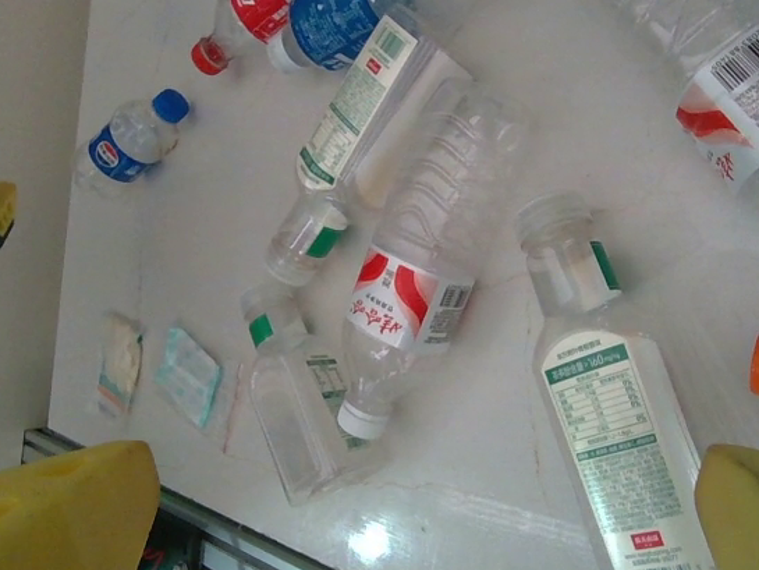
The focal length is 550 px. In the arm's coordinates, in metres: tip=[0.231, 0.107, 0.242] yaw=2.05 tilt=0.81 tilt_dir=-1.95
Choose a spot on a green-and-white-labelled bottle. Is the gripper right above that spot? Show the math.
Green-and-white-labelled bottle: at (624, 427)
Going straight down, the gripper lands at: (651, 389)
Offset right in the picture: about -0.011 m
Offset up in the picture: about -0.017 m
Picture right, in the arm's axes = (cos(yaw), sin(yaw)) = (cos(2.05), sin(2.05)) = (-0.461, 0.887)
Picture up, in the arm's axes = (-sin(yaw), cos(yaw)) = (-0.887, -0.461)
Move = offset right * picture right + offset up * picture up = -0.011 * (-0.461, 0.887) + (-0.017) * (-0.887, -0.461) = (0.020, -0.002) m
Target = tip + move = (0.231, 0.107) + (0.020, -0.002) = (0.251, 0.105) m
Distance to move = sqrt(0.020^2 + (-0.002)^2) = 0.02010 m
Lined up (within 0.02 m)? 0.02010 >= 0.02, so no
